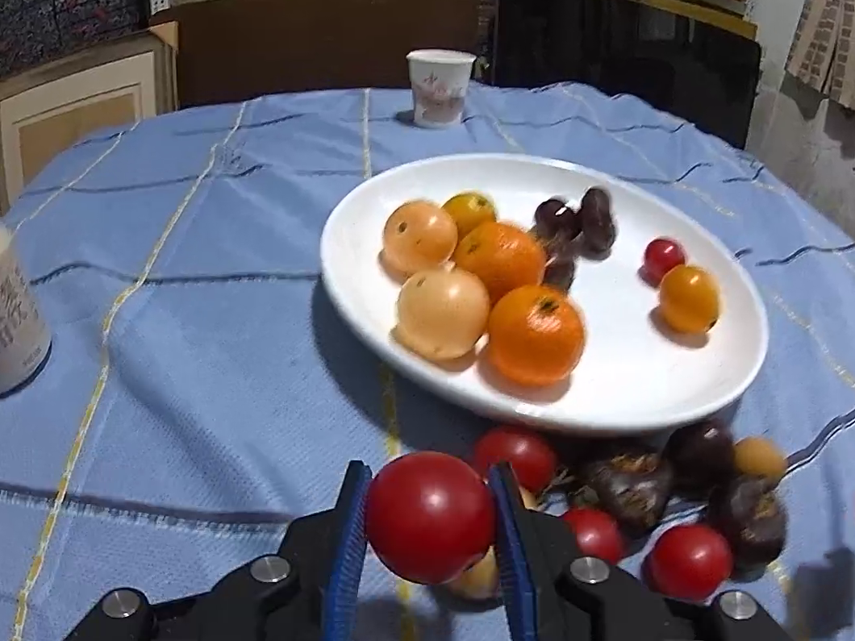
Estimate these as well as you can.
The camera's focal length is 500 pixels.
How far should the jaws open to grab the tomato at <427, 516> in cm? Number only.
2.8

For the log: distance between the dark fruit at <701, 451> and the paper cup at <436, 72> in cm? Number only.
45.2

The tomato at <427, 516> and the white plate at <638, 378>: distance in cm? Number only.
17.2

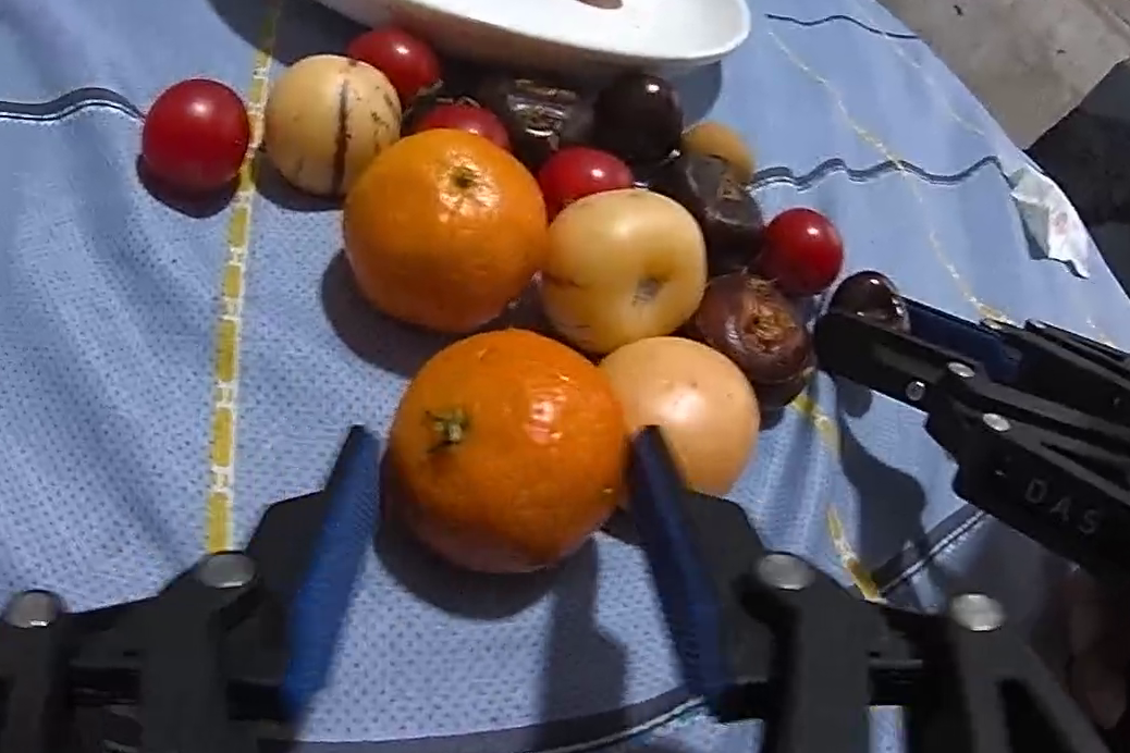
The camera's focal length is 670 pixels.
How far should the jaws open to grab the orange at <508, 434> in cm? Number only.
4.2

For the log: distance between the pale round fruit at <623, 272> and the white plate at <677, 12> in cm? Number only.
22.6

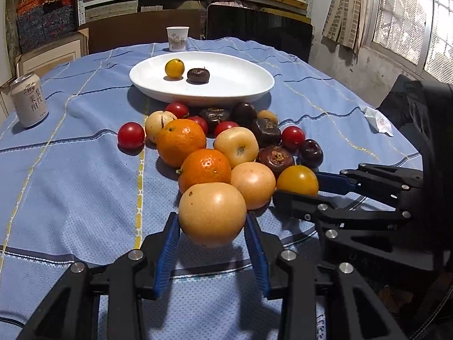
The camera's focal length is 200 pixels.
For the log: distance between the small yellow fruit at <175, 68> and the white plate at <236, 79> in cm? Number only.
12.1

